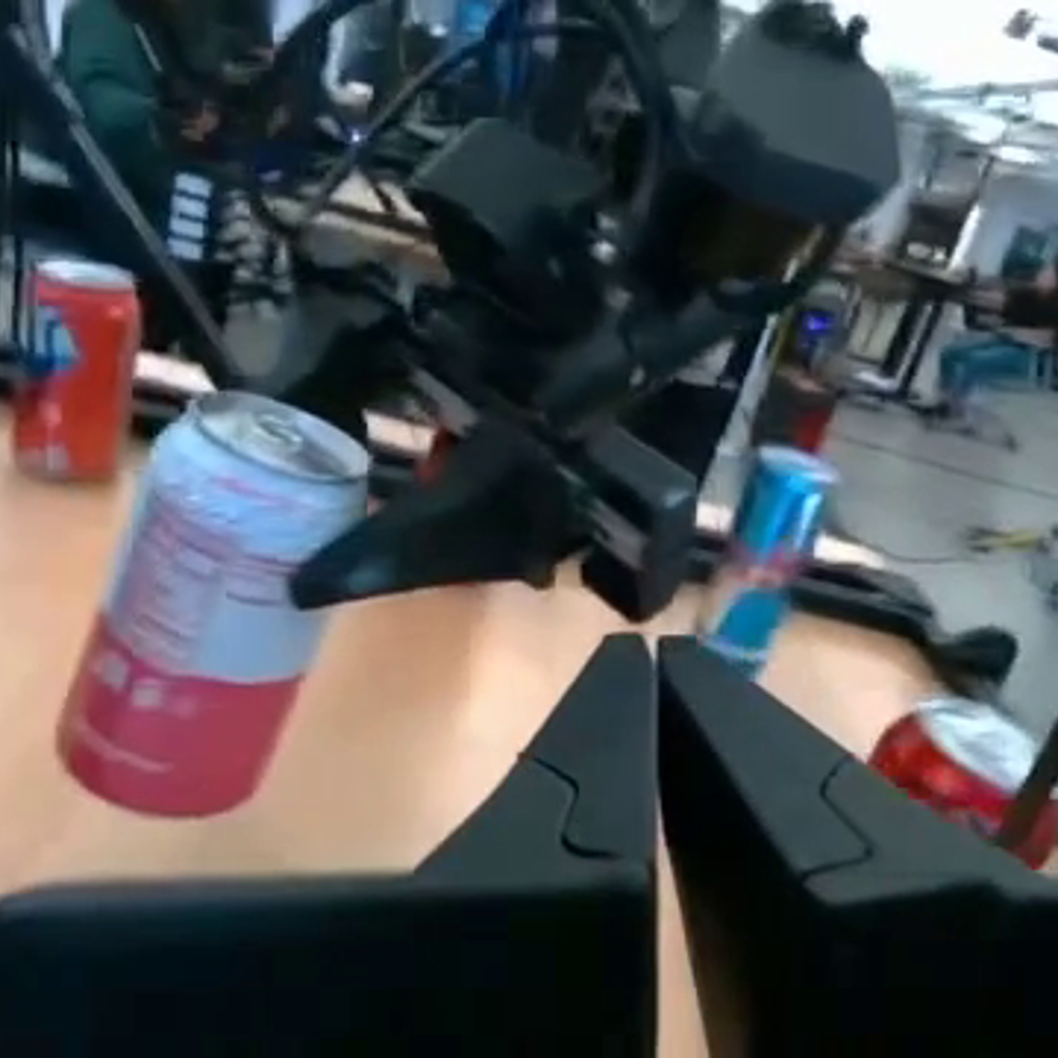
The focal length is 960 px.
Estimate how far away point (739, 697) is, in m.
0.09
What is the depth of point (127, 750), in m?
0.27
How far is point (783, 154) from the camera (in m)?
0.27
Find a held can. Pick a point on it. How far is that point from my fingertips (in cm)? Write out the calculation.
Where the fingertips would meet: pixel (647, 691), depth ≈ 10.9 cm
Held can: pixel (204, 601), depth ≈ 25.7 cm
Ahead = object depth − fingertip depth = 25.7 − 10.9 = 14.8 cm
Right of the fingertips ≈ -10.5 cm
Down from the fingertips ≈ 0.1 cm
Total distance = √(ahead² + right² + down²) = √(14.8² + (-10.5)² + 0.1²) = 18.1 cm
